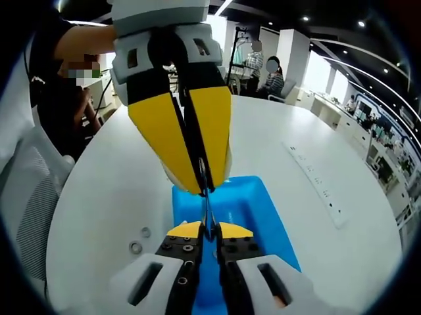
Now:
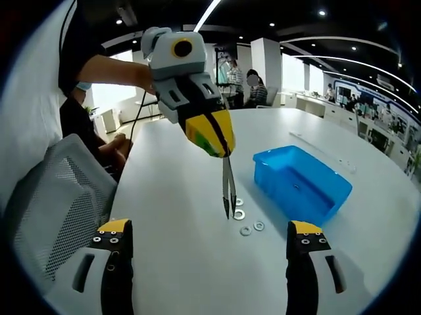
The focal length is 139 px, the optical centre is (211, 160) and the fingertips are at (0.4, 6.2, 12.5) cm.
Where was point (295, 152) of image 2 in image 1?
[256, 185]
